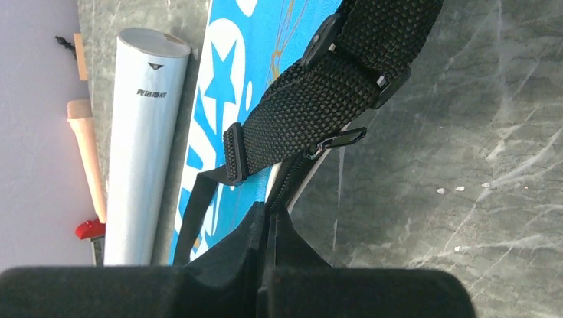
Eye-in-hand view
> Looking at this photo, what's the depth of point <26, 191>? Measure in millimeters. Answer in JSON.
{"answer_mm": 567}
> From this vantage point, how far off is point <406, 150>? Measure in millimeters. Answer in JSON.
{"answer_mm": 204}
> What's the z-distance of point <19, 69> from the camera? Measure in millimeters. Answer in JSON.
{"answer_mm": 526}
